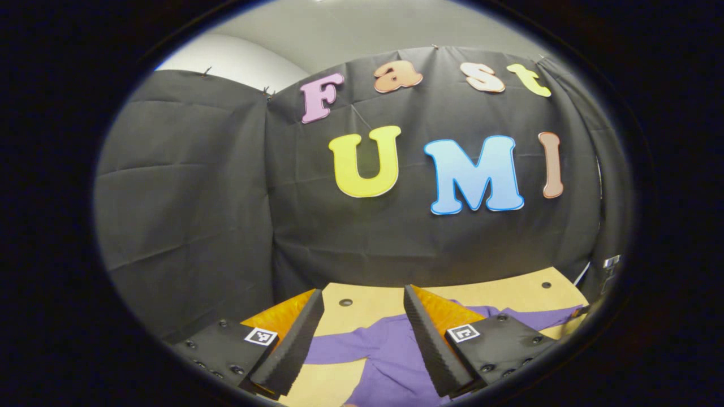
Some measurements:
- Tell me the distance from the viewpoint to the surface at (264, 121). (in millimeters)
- Roughly 1194 mm.
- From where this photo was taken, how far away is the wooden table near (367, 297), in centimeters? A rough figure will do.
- Roughly 75 cm.
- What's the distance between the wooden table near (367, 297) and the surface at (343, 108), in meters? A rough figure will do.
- Roughly 1.12 m.
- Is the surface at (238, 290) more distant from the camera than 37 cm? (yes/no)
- Yes.
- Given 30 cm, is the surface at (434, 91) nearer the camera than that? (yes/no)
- No.
